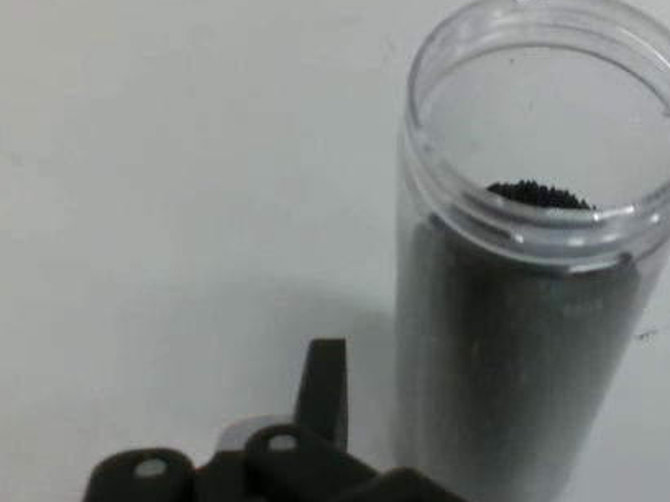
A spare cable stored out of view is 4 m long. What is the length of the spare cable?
The spare cable is 4 m long.
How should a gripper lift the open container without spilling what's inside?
Grip it gently around the sides and keep it upright, since its top is open.
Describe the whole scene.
An open, clear plastic cylinder with a threaded rim stands on a plain whitish surface, with something dark and bristly visible inside it. Black gripper parts reach in from the bottom edge of the photo. A few small dark specks mark the otherwise bare surface.
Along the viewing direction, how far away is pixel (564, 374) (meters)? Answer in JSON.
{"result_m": 0.24}
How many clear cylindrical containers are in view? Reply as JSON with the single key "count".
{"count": 1}
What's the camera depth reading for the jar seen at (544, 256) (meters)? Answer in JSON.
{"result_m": 0.19}
